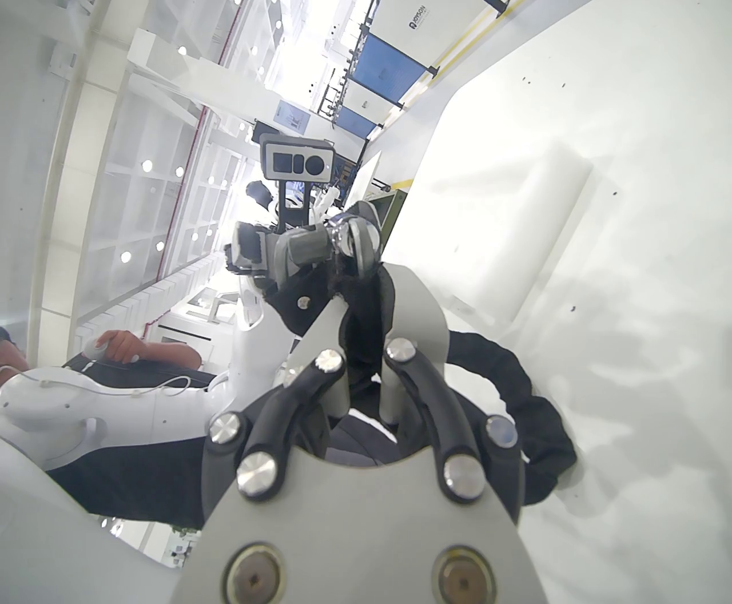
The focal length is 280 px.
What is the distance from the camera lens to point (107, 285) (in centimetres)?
444.0

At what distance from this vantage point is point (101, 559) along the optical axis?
23.4 centimetres

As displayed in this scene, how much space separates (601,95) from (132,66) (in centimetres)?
530.3

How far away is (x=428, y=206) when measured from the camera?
48.0cm

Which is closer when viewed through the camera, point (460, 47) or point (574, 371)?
point (574, 371)

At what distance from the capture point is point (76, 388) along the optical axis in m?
0.37

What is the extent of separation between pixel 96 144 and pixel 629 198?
5161 mm

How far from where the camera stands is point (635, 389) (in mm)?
157

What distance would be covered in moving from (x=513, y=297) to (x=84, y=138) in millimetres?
5196

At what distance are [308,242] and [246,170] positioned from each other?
7138 mm

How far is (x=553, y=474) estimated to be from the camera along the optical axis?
17.1 centimetres

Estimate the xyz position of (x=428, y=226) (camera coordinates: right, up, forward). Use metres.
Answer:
(0.107, 0.109, 0.456)

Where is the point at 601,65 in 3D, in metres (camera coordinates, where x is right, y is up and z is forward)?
(0.237, 0.226, 0.247)

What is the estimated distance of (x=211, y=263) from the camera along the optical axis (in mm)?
6164

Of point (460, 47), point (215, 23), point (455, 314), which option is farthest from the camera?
point (215, 23)

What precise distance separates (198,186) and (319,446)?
7.05m

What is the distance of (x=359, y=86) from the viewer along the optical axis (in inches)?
165.48

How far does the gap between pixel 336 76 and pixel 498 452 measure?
6629 millimetres

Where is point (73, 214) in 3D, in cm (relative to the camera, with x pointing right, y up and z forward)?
(-384.9, 103.2, 334.8)

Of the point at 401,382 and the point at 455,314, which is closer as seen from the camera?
the point at 401,382

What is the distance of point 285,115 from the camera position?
15.740 feet

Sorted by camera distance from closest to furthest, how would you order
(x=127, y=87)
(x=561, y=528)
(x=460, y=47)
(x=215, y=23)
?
1. (x=561, y=528)
2. (x=460, y=47)
3. (x=127, y=87)
4. (x=215, y=23)

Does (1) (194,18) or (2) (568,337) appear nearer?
(2) (568,337)
